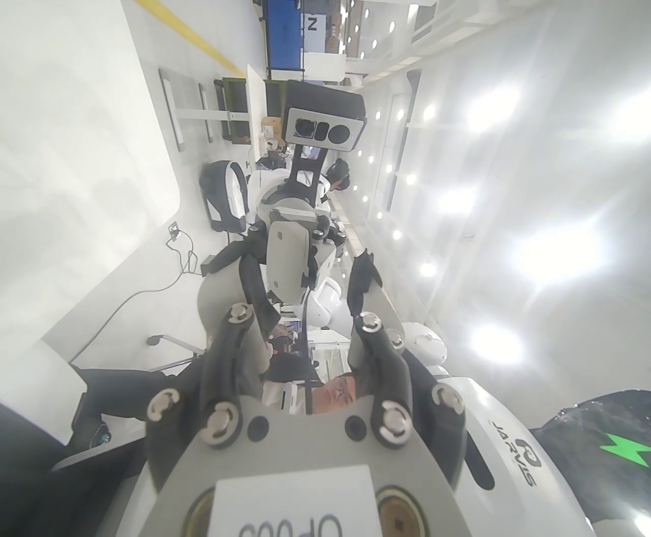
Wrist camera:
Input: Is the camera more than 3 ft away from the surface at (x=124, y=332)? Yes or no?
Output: yes
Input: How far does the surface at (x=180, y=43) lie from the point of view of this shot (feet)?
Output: 5.9 ft
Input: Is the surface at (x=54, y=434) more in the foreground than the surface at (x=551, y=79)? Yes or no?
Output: yes
